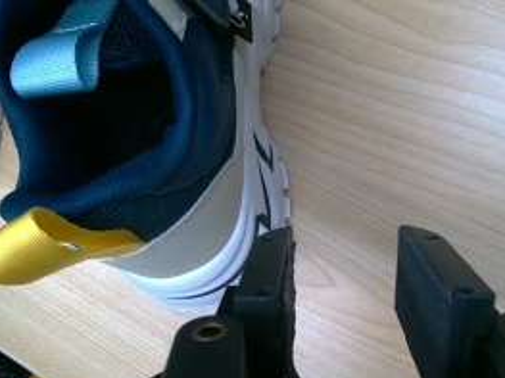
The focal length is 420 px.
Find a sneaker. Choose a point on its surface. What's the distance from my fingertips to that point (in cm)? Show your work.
Where the fingertips would meet: pixel (345, 254), depth ~ 11.2 cm
Sneaker: pixel (146, 194), depth ~ 11.2 cm
Forward = object depth - fingertip depth = 11.2 - 11.2 = 0.0 cm
Right of the fingertips ~ -5.3 cm
Down from the fingertips ~ -1.6 cm
Total distance = sqrt(forward**2 + right**2 + down**2) = sqrt(0.0**2 + (-5.3)**2 + (-1.6)**2) = 5.5 cm
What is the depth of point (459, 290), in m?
0.073
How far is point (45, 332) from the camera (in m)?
0.225
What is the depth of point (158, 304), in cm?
21.2
